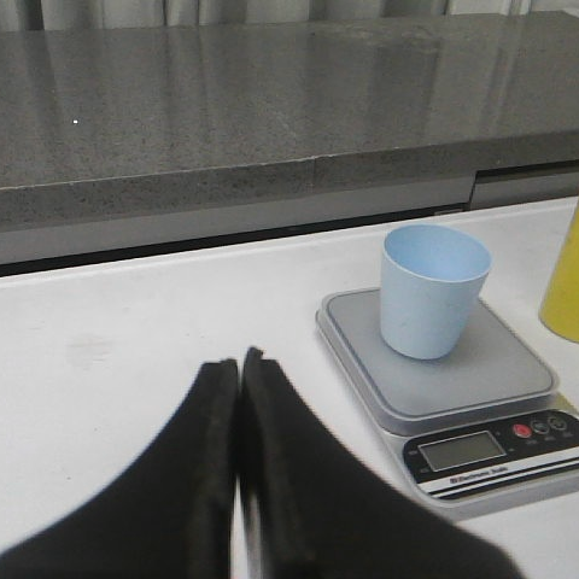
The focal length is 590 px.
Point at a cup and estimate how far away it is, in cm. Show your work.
Position in the image: (434, 264)
Edges: (396, 350), (448, 228)
Apparent span = √((448 - 396)² + (350 - 228)²) = 133 px
Real span ≈ 9.9 cm
Distance from the camera = focal length × real span / apparent span = 590 × 9.9 / 133 = 43.9 cm
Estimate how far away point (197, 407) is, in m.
0.100
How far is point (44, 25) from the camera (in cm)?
105.3
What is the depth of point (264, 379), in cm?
11.0
